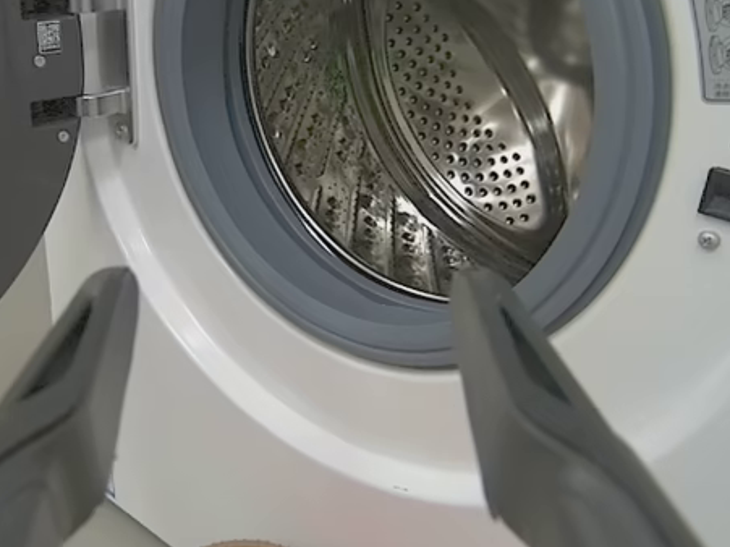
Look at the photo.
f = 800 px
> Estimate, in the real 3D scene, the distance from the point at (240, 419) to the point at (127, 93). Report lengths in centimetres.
Looks like 26 centimetres.
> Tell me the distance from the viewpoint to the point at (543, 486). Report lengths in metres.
Somewhere near 0.08 metres.
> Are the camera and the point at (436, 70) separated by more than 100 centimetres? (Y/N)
N
